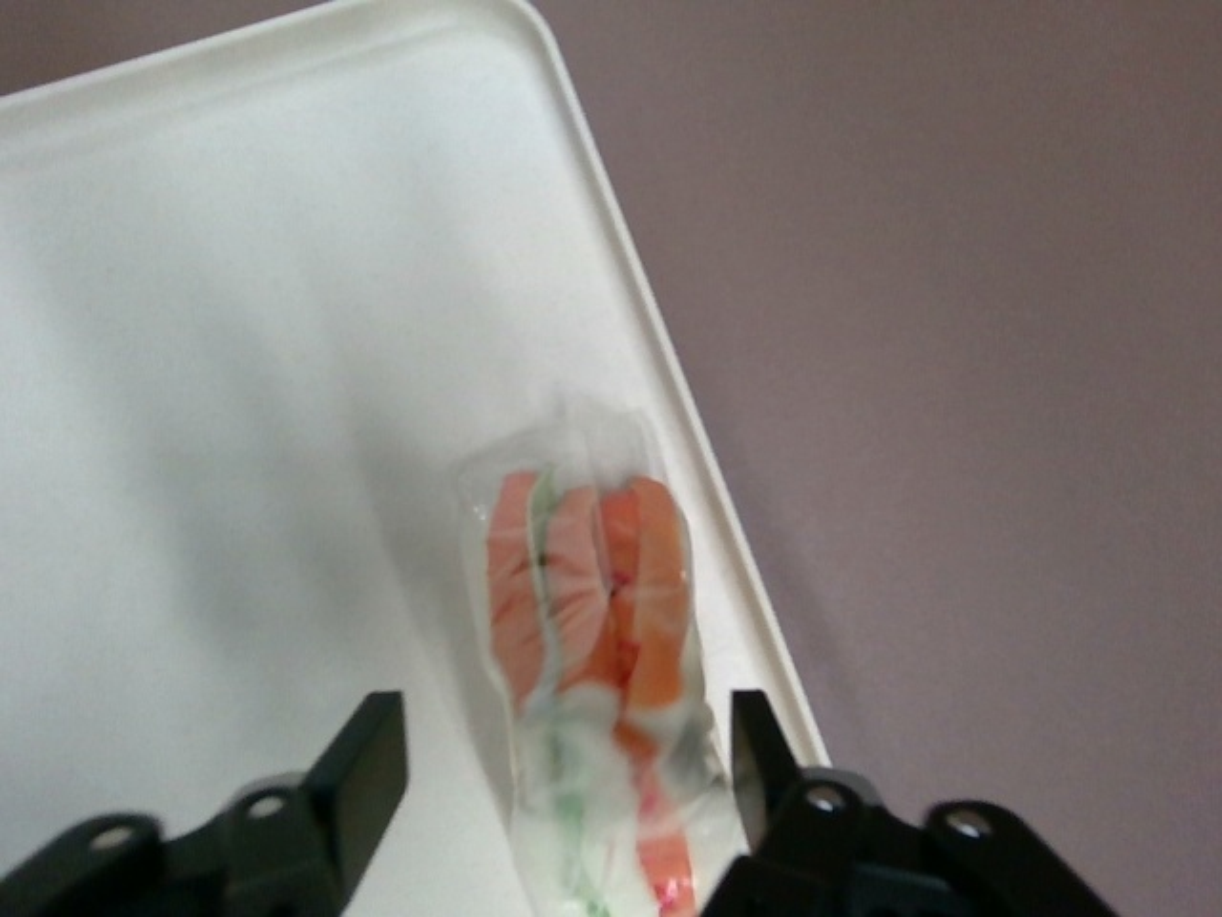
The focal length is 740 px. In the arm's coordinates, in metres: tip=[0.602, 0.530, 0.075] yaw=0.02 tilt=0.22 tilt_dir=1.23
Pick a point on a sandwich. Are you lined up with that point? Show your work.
Sandwich: at (589, 629)
Spot straight below the gripper: (572, 678)
Gap right in the image ≈ 0.005 m
Gap up in the image ≈ 0.013 m
Image right, in the arm's axes = (cos(yaw), sin(yaw)) = (cos(0.02), sin(0.02)) = (1.000, 0.020)
Image up, in the arm's axes = (-sin(yaw), cos(yaw)) = (-0.020, 1.000)
Move = gap right · image right + gap up · image up = 0.005 · (1.000, 0.020) + 0.013 · (-0.020, 1.000) = (0.005, 0.013) m
Goal = tip + move = (0.602, 0.530) + (0.005, 0.013) = (0.607, 0.543) m
Distance to move = √(0.005² + 0.013²) = 0.014 m
Lined up (within 0.02 m)? 0.014 < 0.02, so yes
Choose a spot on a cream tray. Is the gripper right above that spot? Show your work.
Cream tray: at (247, 384)
Spot straight below the gripper: (572, 678)
Gap right in the image ≈ -0.100 m
Gap up in the image ≈ 0.085 m
Image right, in the arm's axes = (cos(yaw), sin(yaw)) = (cos(0.02), sin(0.02)) = (1.000, 0.020)
Image up, in the arm's axes = (-sin(yaw), cos(yaw)) = (-0.020, 1.000)
Move = gap right · image right + gap up · image up = -0.100 · (1.000, 0.020) + 0.085 · (-0.020, 1.000) = (-0.102, 0.083) m
Goal = tip + move = (0.602, 0.530) + (-0.102, 0.083) = (0.500, 0.613) m
Distance to move = √((-0.102)² + 0.083²) = 0.132 m
Lined up (within 0.02 m)? 0.132 ≥ 0.02, so no
